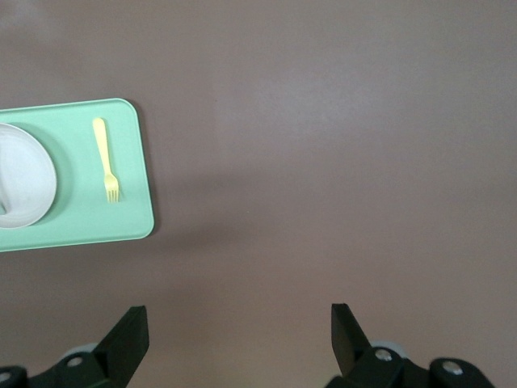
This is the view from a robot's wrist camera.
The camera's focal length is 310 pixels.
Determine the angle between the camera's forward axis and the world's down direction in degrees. 11
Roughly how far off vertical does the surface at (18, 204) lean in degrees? 87
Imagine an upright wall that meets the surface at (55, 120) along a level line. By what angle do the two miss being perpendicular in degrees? 1
